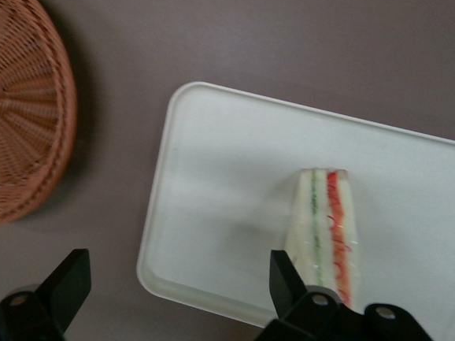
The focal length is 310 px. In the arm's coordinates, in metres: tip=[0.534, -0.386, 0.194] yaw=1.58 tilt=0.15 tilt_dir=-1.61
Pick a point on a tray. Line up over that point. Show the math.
Tray: pixel (219, 200)
Spot straight below the gripper: (219, 175)
Gap right in the picture ~ 0.000 m
Gap up in the picture ~ -0.029 m
Picture right, in the arm's axes = (cos(yaw), sin(yaw)) = (cos(1.58), sin(1.58)) = (-0.009, 1.000)
Picture up, in the arm's axes = (-sin(yaw), cos(yaw)) = (-1.000, -0.009)
Move = gap right * picture right + gap up * picture up = 0.000 * (-0.009, 1.000) + (-0.029) * (-1.000, -0.009) = (0.029, 0.000) m
Target = tip + move = (0.534, -0.386) + (0.029, 0.000) = (0.563, -0.386) m
Length of the move = sqrt(0.029**2 + 0.000**2) = 0.029 m
Lined up to begin with (within 0.02 m)? 0.029 >= 0.02, so no
